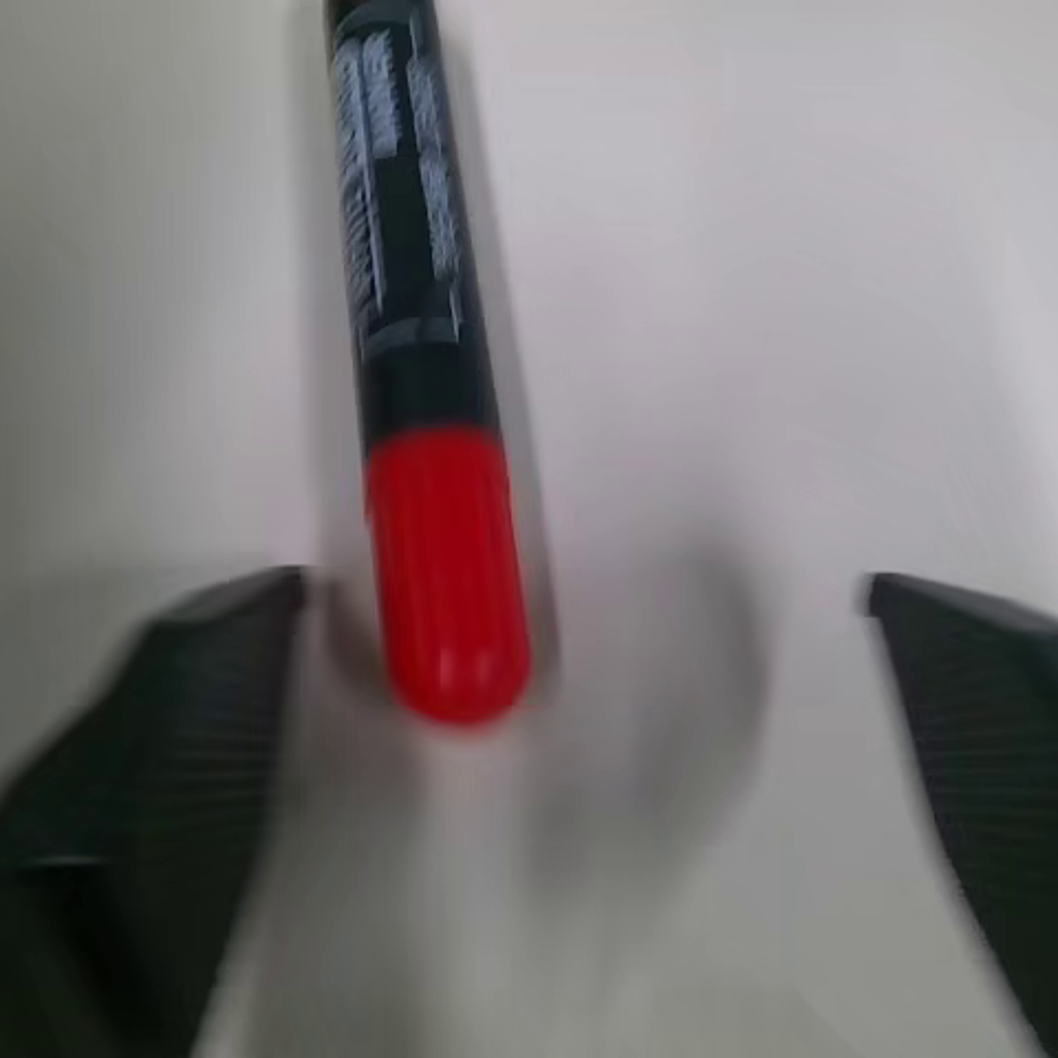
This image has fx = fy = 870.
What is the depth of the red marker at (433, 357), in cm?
11.0
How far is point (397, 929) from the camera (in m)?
0.096
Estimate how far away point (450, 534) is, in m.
0.099
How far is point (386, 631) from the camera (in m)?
0.099
